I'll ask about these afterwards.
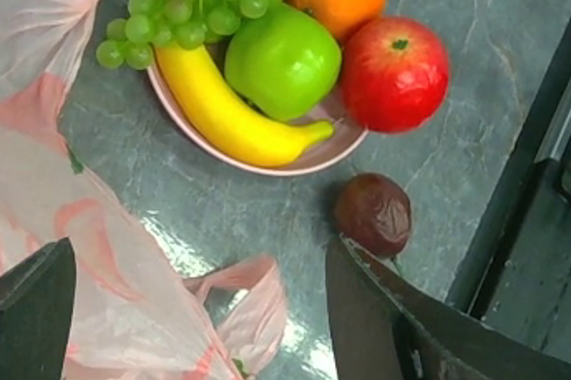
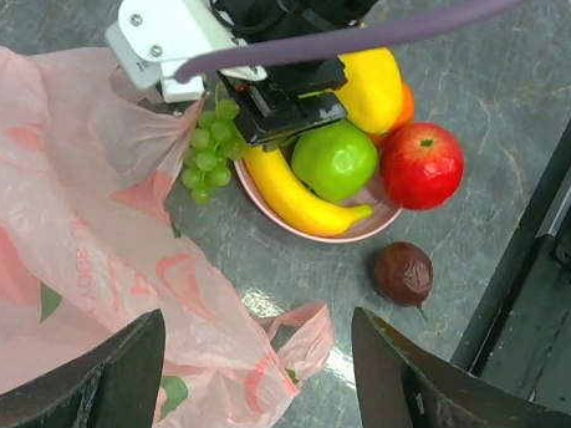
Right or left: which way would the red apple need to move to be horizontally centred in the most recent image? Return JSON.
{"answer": "left"}
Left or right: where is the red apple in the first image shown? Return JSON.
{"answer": "right"}
